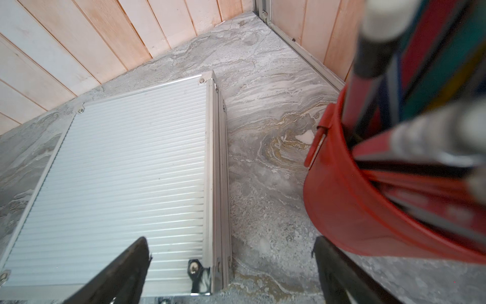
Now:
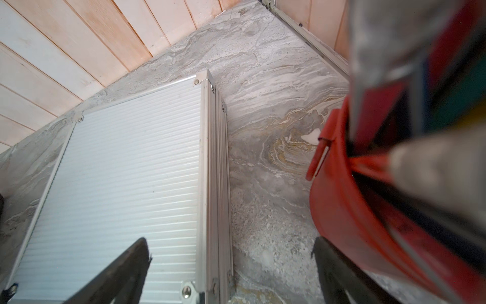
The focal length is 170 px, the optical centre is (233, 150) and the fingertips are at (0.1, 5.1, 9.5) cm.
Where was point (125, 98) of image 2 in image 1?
[128, 93]
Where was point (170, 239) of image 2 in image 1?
[177, 221]
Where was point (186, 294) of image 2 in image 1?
[193, 270]
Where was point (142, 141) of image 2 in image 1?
[147, 133]
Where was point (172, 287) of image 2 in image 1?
[179, 265]
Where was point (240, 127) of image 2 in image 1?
[239, 127]
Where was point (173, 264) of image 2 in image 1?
[180, 244]
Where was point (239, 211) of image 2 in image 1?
[237, 203]
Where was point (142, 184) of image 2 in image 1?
[148, 171]
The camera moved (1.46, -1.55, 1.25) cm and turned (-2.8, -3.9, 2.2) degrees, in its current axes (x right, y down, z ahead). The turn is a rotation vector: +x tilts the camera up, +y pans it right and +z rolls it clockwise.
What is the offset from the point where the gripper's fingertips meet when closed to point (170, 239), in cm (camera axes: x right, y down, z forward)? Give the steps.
In image 1: (177, 221)
Lens distortion: small
Without the rotation = (177, 221) rotated by (2.8, 3.9, -2.2) degrees = (193, 212)
Disparity in y = 212 - 239 = -27 px
Pixels from centre = 212 - 150 = 62 px
Depth = (focal length × move down - pixels from centre × move ahead) / disparity = (170 × (-1.55) - 62 × 1.25) / (-27) = (-263.5 - 77.5) / (-27) = -341 / (-27) = 12.6 cm
Right of the camera ≈ -4.6 cm
Down from the camera ≈ 6.2 cm
Offset = (right, down, depth) - fingertips = (-4.6, 6.2, 12.6) - (0.1, 5.1, 9.5) = (-4.7, 1.1, 3.1) cm
If I closed now, would that point be between the fingertips? no
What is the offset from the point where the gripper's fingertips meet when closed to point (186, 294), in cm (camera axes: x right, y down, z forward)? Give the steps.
In image 1: (193, 270)
Lens distortion: small
Without the rotation = (193, 270) rotated by (2.8, 3.9, -2.2) degrees = (210, 258)
Disparity in y = 258 - 294 = -36 px
Pixels from centre = 258 - 150 = 108 px
Depth = (focal length × move down - pixels from centre × move ahead) / disparity = (170 × (-1.55) - 108 × 1.25) / (-36) = (-263.5 - 135) / (-36) = -398.5 / (-36) = 11.1 cm
Right of the camera ≈ -3.0 cm
Down from the camera ≈ 8.8 cm
Offset = (right, down, depth) - fingertips = (-3.0, 8.8, 11.1) - (0.1, 5.1, 9.5) = (-3.1, 3.7, 1.6) cm
If I closed now, would that point be between the fingertips? no
